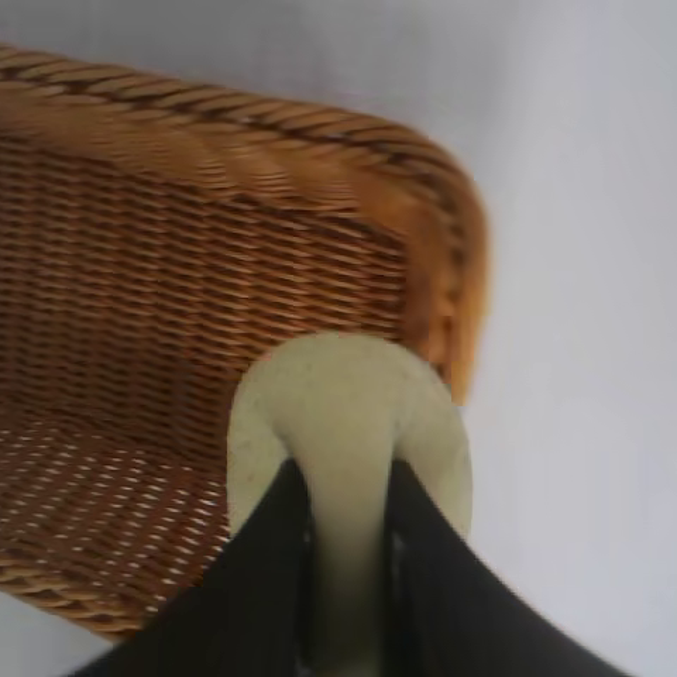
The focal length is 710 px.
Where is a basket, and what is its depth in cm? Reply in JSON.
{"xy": [110, 233], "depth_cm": 31.4}
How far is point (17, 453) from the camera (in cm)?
31.2
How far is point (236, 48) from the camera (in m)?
0.290
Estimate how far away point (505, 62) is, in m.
0.268
